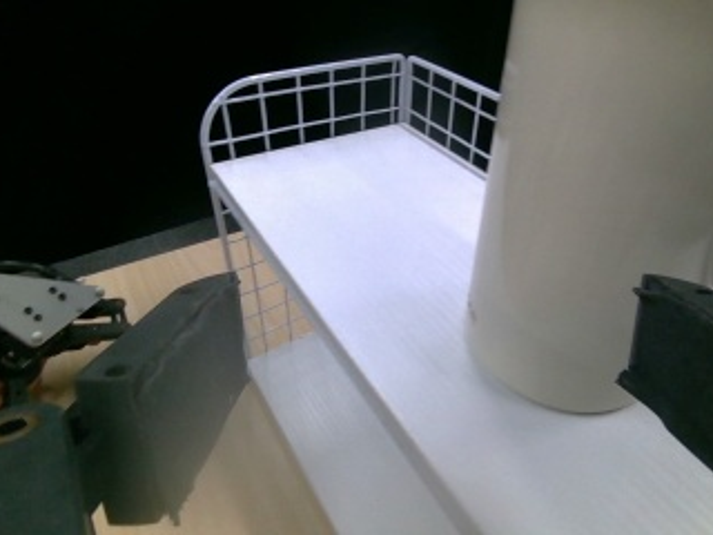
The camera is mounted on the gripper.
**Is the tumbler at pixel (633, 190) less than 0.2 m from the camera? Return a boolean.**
True

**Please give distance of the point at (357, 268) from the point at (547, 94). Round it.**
0.13 m.

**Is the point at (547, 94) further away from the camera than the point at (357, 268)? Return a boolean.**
False

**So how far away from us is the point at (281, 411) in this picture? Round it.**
0.40 m.

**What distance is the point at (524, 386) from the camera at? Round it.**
0.17 m.

